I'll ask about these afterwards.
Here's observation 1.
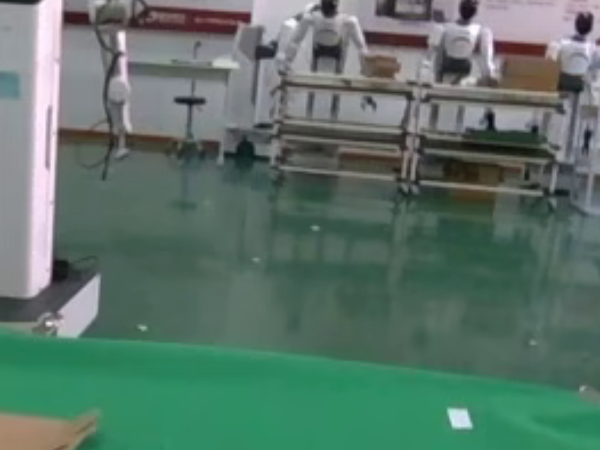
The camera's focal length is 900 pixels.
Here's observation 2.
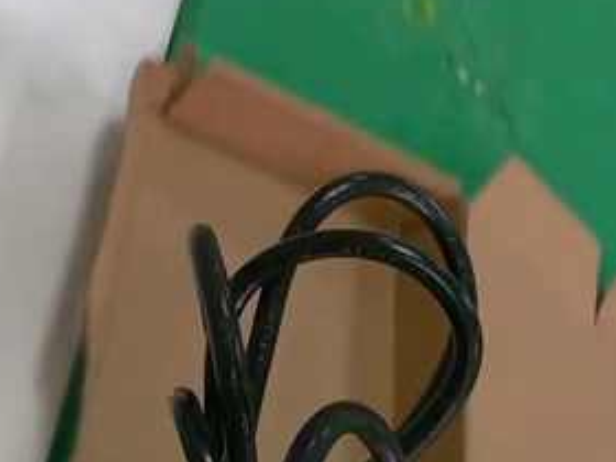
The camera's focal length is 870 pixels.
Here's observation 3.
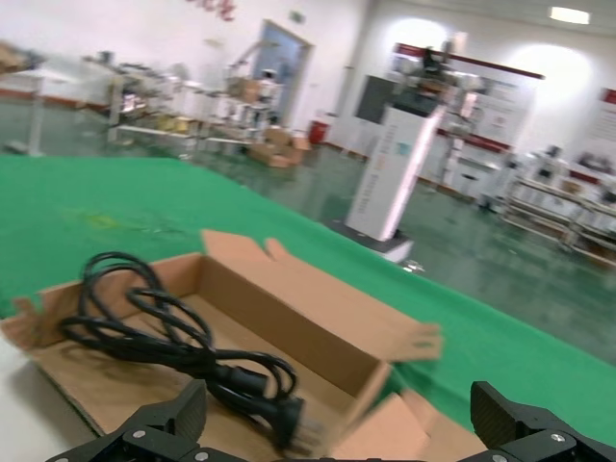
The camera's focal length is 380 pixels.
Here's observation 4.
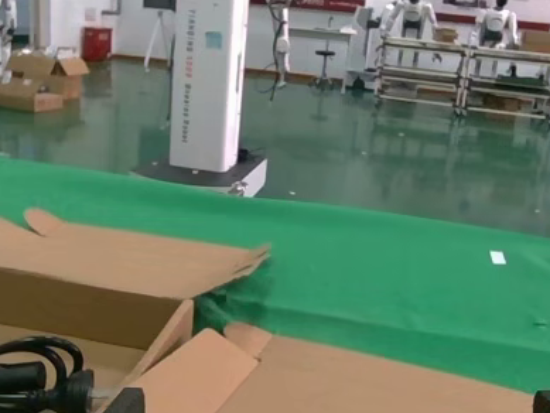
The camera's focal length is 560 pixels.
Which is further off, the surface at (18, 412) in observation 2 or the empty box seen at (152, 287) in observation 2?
the empty box seen at (152, 287) in observation 2

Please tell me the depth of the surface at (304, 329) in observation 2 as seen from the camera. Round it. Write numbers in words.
forty-eight centimetres

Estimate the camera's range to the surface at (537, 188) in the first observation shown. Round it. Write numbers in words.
six hundred forty-one centimetres

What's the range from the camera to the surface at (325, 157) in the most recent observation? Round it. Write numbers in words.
four hundred nine centimetres

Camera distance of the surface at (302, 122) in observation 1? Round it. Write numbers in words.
six hundred forty-two centimetres

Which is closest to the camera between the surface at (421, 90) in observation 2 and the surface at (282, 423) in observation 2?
the surface at (282, 423) in observation 2

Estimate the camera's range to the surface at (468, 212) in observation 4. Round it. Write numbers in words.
three hundred twenty-five centimetres

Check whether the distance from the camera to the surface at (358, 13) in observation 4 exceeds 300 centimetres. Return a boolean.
true

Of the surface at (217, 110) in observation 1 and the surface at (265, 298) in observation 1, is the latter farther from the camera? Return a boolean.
false

